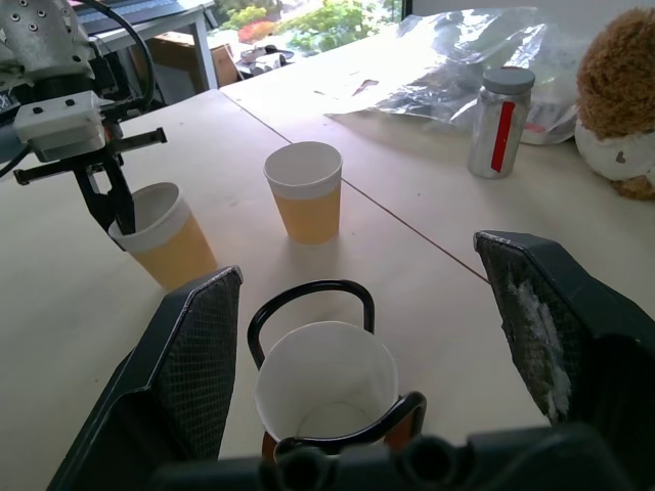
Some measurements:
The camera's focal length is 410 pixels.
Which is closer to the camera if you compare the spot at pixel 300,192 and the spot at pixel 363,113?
Looks like the spot at pixel 300,192.
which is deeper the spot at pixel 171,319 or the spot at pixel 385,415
My answer is the spot at pixel 385,415.
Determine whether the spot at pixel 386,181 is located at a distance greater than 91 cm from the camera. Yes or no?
No.
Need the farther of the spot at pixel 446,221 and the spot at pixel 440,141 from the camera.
The spot at pixel 440,141 lies farther out.
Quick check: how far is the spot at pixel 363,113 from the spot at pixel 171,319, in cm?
I get 58.0 cm.
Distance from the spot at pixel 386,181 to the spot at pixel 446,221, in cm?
approx 9.1 cm
